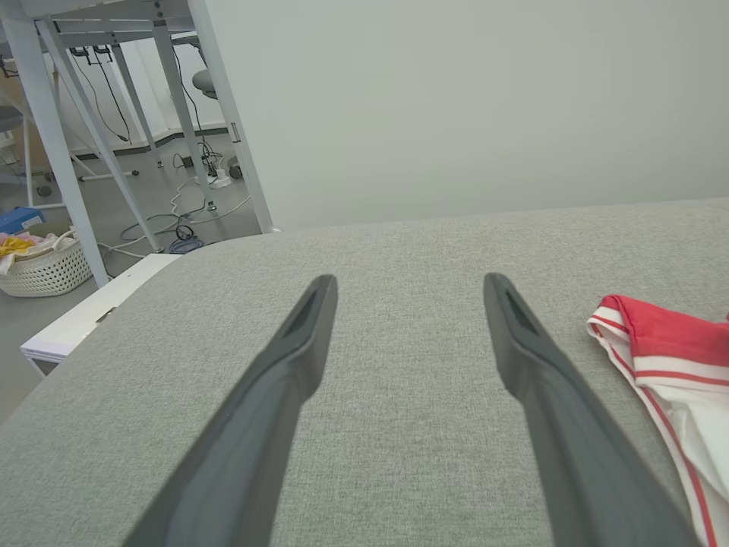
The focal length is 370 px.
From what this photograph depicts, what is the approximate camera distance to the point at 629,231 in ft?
1.170

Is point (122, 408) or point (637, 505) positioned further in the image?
point (122, 408)

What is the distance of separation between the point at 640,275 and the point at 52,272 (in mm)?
1526

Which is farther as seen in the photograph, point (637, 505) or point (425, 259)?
point (425, 259)

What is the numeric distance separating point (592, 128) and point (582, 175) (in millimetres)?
83

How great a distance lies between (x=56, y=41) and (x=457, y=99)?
3.906 feet

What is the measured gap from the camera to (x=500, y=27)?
521 mm

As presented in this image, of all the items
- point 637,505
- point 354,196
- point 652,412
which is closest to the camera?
point 637,505

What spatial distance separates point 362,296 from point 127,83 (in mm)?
2638

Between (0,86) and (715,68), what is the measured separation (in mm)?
3315

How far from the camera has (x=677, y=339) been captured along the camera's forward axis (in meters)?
0.211

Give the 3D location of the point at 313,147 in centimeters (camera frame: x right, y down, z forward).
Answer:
(-9.4, -23.5, 68.6)

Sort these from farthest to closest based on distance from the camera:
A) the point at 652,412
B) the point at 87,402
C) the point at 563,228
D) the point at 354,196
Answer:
the point at 354,196 > the point at 563,228 > the point at 87,402 > the point at 652,412

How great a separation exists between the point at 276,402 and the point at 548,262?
0.322 m

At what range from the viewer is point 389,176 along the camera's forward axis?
69.5cm

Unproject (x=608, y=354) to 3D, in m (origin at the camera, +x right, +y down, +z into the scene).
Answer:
(0.165, 0.055, 0.236)

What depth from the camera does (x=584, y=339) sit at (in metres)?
0.250

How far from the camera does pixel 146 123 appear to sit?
8.078 ft

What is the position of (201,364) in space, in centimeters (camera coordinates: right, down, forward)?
(-13.0, 7.3, 30.8)

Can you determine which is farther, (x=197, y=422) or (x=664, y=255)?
(x=664, y=255)

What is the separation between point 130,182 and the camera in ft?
7.703

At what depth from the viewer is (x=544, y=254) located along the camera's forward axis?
34.4 cm

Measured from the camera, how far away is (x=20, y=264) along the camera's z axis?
1.169 metres
